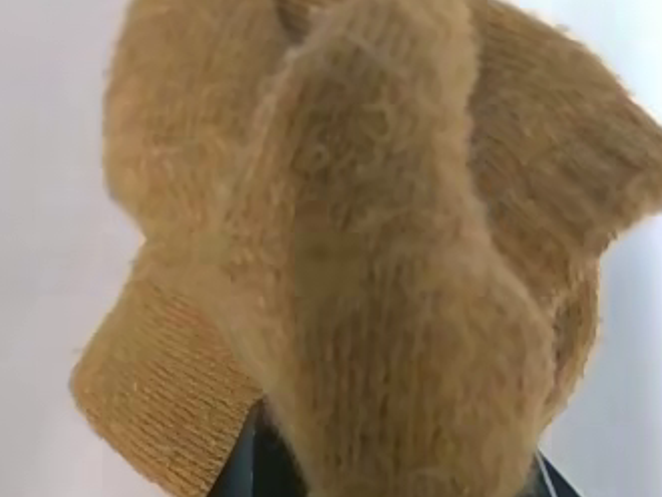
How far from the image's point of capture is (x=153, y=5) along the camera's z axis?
0.311 feet

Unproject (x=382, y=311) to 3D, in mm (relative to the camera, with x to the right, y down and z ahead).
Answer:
(4, 5, 58)

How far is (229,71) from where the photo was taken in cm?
8.6

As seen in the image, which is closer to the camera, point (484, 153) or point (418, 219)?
point (418, 219)

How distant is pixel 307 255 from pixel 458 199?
0.012m

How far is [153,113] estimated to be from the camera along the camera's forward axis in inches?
3.50

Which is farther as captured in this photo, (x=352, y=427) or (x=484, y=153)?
(x=484, y=153)

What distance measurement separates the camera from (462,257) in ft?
0.196

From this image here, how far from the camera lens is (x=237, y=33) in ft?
0.290

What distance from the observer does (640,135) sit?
0.081m

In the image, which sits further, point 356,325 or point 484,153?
point 484,153

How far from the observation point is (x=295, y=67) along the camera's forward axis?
0.067 m

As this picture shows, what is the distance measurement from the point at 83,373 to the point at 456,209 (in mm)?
73

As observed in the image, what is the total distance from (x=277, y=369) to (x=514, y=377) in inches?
0.72

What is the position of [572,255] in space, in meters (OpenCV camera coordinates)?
(0.023, 0.001, 0.078)

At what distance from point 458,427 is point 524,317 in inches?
0.40

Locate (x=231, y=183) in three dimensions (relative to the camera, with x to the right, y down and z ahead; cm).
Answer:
(-0.9, -0.6, 7.2)

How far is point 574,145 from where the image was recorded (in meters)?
0.081

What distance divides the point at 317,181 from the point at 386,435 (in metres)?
0.020

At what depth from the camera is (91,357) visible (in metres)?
0.113
